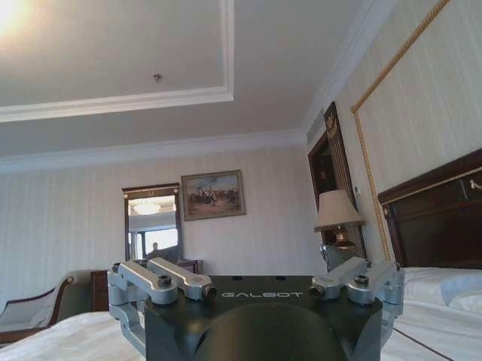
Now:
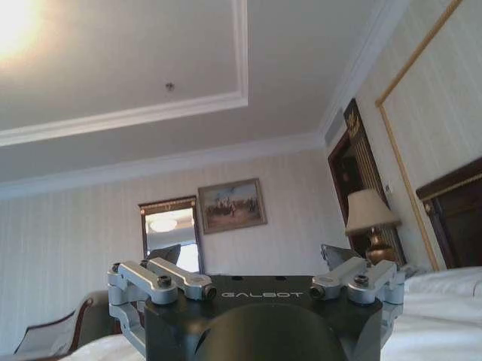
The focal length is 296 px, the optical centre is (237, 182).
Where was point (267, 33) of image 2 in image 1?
[253, 35]
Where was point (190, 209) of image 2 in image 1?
[173, 196]
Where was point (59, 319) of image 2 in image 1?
[39, 295]
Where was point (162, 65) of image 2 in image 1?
[150, 57]
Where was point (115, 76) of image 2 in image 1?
[104, 64]
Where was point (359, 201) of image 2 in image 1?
[329, 200]
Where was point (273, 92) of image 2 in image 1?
[257, 89]
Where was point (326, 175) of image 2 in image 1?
[305, 171]
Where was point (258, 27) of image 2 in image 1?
[245, 29]
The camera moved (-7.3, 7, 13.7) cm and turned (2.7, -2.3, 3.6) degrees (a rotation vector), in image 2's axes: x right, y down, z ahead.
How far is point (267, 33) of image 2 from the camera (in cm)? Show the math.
In image 1: (253, 35)
Lens distortion: small
Corrected for the turn = (253, 35) rotated by (-2.7, 2.3, -3.6) degrees = (256, 51)
Shift in y = 51 − 33 = 18 px
Pixels from centre = 51 − 182 = -131 px
Depth = (focal length × move down − pixels from centre × move ahead) / shift = (296 × 7 − (-131) × 13.7) / 18 = (2072 − (-1794.7)) / 18 = 3866.7 / 18 = 214.8 cm
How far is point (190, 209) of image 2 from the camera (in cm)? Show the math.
In image 1: (173, 196)
Lens distortion: small
Corrected for the turn = (173, 196) rotated by (-2.7, 2.3, -3.6) degrees = (187, 213)
Shift in y = 213 − 209 = 4 px, too small to triangulate
Estimated depth ≈ 367.5 cm
